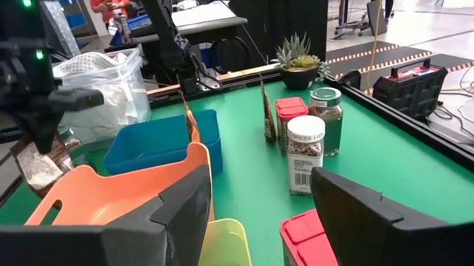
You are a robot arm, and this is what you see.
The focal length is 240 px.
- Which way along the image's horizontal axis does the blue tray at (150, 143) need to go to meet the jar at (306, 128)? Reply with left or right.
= right
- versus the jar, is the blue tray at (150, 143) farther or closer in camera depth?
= farther
